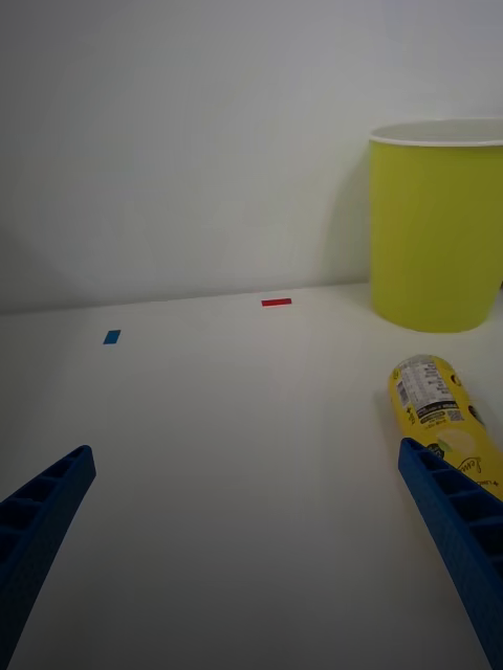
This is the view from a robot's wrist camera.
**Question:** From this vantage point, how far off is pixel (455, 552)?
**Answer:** 9.6 cm.

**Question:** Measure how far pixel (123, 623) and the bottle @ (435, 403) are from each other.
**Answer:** 27.8 cm.

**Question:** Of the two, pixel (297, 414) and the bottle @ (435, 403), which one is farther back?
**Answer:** Pixel (297, 414).

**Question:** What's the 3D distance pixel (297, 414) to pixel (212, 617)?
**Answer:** 20.0 cm.

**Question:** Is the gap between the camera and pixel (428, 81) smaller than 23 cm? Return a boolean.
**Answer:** False

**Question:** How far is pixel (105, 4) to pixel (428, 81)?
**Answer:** 39.9 cm.

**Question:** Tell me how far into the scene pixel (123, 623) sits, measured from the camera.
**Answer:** 26.8 cm.

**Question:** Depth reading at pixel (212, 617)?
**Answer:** 26.8 cm.

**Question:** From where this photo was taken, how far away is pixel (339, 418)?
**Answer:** 41.1 cm.

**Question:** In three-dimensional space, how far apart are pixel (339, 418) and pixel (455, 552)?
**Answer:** 31.9 cm.

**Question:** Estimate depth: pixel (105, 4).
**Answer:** 46.2 cm.

